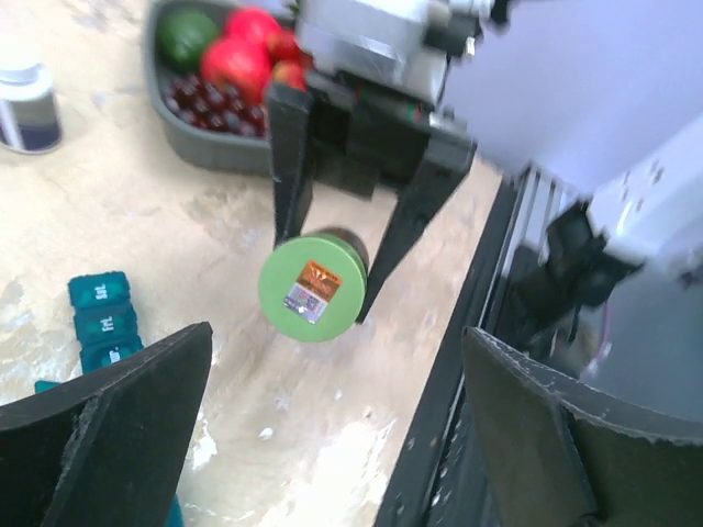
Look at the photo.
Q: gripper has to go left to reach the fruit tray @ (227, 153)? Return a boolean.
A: True
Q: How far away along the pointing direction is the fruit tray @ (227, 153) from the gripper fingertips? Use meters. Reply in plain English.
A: Projected onto the approach axis, the distance from the fingertips to the fruit tray @ (227, 153) comes to 0.289 m.
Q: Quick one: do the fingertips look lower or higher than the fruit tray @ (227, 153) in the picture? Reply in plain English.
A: The fingertips are lower in the picture.
